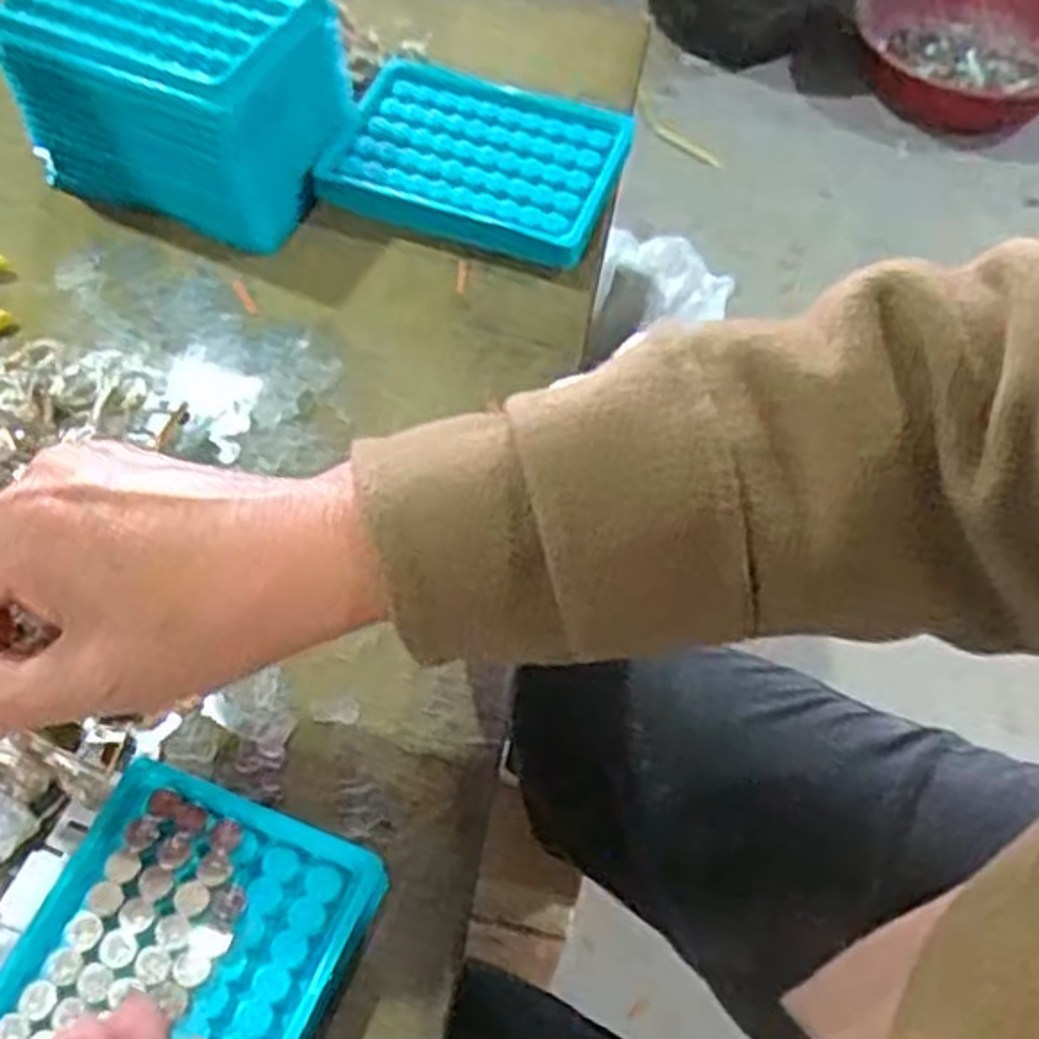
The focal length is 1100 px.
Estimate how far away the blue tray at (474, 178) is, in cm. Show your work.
Edges: (343, 129), (610, 198)
Actual span ≈ 13.3 cm
Span in the image = √((610 - 343)² + (198 - 129)²) = 276 px
Distance from the camera = focal length · actual span / span in the image = 1100 · 13.3 / 276 = 53.0 cm
